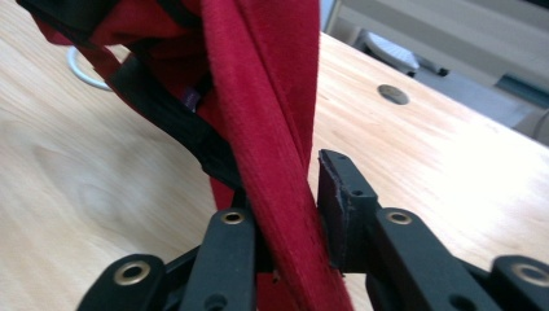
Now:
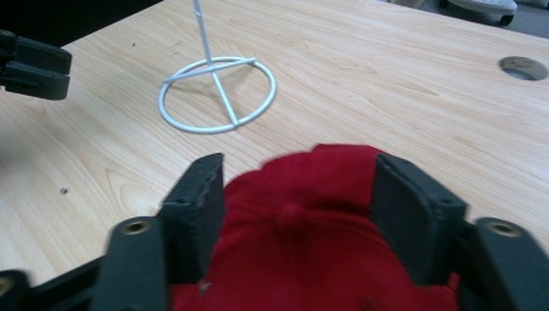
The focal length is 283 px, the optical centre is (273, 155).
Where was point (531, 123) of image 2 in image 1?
[388, 132]
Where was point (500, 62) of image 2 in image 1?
[379, 87]
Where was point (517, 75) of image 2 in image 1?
[389, 100]
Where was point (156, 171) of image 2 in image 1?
[51, 113]
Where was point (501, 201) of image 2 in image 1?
hidden
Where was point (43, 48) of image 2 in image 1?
moved
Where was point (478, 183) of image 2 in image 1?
hidden
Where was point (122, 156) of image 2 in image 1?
[13, 93]
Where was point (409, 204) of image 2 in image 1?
on the gripper
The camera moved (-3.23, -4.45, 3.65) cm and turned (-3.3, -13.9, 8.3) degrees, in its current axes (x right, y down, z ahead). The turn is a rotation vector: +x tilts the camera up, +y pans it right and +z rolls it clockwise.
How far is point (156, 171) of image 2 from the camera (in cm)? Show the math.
In image 1: (51, 113)
Lens distortion: small
Corrected for the turn = (51, 113) rotated by (3.3, 13.9, -8.3) degrees = (140, 127)
Shift in y = 127 - 171 = -44 px
Pixels from centre = 127 - 155 = -28 px
Depth = (focal length * move down - pixels from centre * move ahead) / shift = (283 * (-4.45) - (-28) * 3.65) / (-44) = (-1259.35 - (-102.2)) / (-44) = -1157.15 / (-44) = 26.3 cm
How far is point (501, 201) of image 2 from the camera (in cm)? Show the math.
In image 1: hidden, so can't triangulate
Depth by eye ≈ 22.3 cm
